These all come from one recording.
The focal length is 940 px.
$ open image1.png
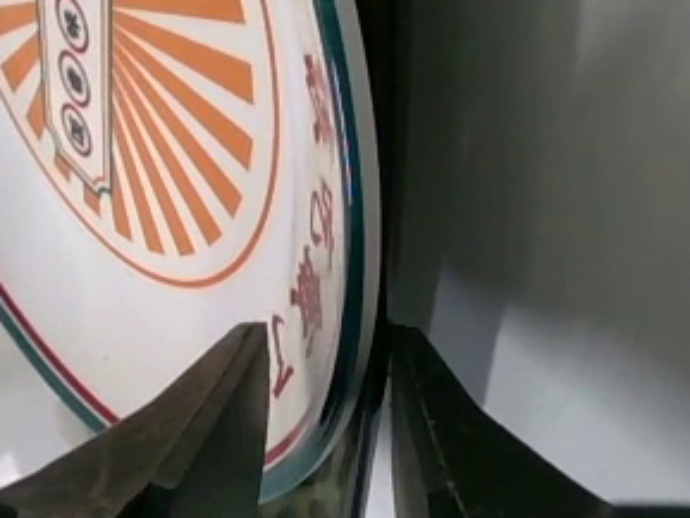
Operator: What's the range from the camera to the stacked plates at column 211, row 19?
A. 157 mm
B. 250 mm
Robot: A.
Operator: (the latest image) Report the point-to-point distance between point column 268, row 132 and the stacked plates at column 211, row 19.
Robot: 21 mm
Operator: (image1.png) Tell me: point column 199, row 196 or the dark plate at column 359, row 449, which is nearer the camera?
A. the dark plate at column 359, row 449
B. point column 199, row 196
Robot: A.
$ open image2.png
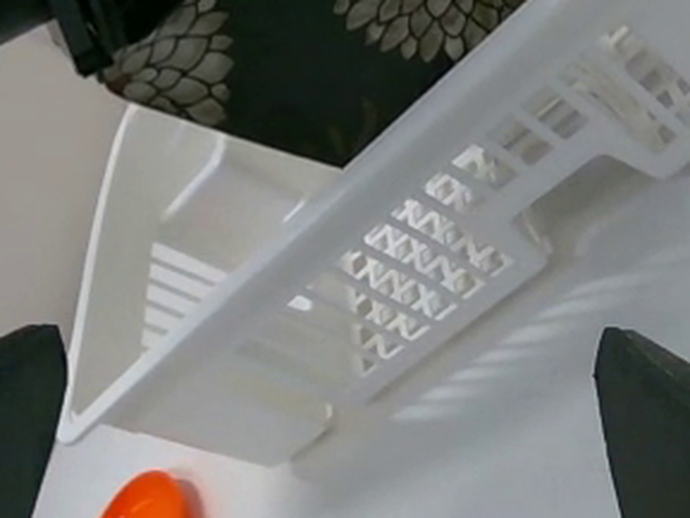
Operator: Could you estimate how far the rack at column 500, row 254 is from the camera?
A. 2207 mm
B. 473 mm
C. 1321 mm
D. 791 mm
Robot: B.
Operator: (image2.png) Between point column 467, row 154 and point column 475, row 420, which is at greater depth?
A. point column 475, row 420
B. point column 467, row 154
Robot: A.
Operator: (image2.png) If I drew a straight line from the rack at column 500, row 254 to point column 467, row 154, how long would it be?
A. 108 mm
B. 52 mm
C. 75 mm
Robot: C.
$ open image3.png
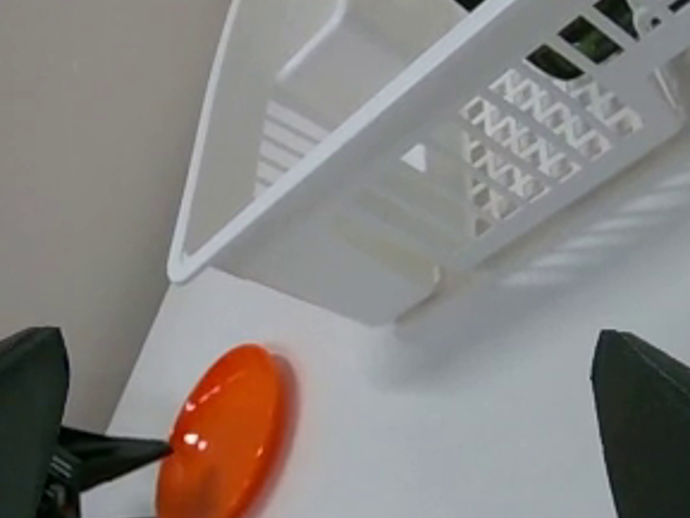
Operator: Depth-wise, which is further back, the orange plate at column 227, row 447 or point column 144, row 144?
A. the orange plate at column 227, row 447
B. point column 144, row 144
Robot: B.
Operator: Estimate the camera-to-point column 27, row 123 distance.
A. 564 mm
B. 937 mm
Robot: B.
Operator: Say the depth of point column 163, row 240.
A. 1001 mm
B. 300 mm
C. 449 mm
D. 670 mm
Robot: A.
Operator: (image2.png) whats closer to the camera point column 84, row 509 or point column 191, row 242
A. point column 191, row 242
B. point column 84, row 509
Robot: A.
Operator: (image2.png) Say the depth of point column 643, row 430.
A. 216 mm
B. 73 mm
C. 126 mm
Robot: C.
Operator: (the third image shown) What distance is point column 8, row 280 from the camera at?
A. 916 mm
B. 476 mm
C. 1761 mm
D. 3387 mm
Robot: A.
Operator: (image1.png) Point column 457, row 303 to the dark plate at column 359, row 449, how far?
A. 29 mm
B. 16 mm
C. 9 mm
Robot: A.
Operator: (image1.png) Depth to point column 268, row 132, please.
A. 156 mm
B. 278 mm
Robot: A.
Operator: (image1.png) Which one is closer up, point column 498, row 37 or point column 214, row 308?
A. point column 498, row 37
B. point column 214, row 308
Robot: A.
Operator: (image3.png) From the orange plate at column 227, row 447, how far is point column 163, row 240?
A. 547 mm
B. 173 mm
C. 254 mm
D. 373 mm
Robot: D.
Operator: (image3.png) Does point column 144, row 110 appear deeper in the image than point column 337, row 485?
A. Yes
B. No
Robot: A.
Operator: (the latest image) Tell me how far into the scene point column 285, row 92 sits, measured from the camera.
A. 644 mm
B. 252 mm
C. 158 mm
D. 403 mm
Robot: A.
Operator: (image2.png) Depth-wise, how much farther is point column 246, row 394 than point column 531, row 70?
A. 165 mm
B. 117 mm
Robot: A.
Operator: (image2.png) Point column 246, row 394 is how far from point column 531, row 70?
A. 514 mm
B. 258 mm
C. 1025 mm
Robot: B.
